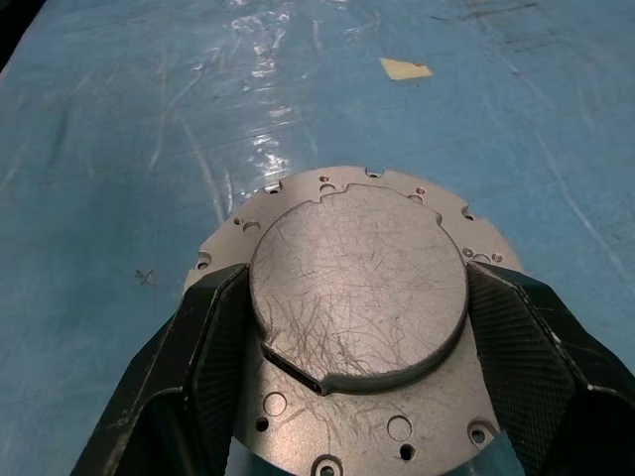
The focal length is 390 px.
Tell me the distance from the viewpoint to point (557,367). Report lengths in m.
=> Point (557,367) sits about 0.063 meters away.
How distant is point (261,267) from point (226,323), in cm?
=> 2.3 centimeters or so.
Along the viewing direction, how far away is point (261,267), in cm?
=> Looks like 10.0 centimeters.
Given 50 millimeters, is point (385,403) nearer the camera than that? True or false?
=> false
